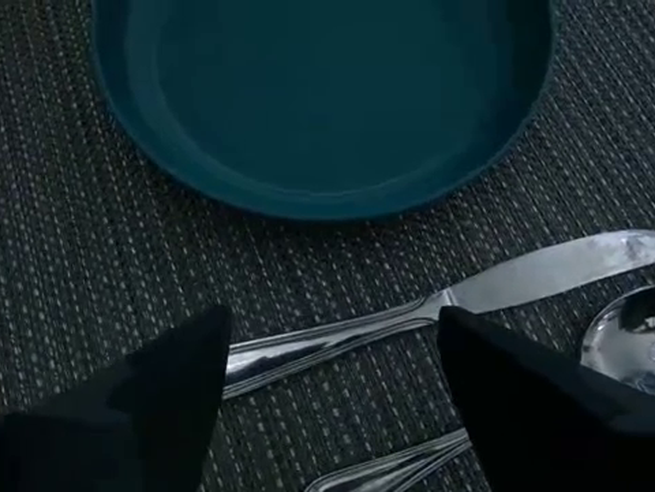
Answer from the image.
Prompt: sideways and vertical correction to aim the gripper at the spoon, in millimetres?
Response: 126 millimetres right / 36 millimetres down

Prompt: What lateral offset separates the silver knife from the gripper's fingertips, in millimetres?
Response: 109 millimetres right

Prompt: tcp to the teal plate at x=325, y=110 along the approach axis, how far
I need it in millimetres.
Response: Roughly 126 millimetres

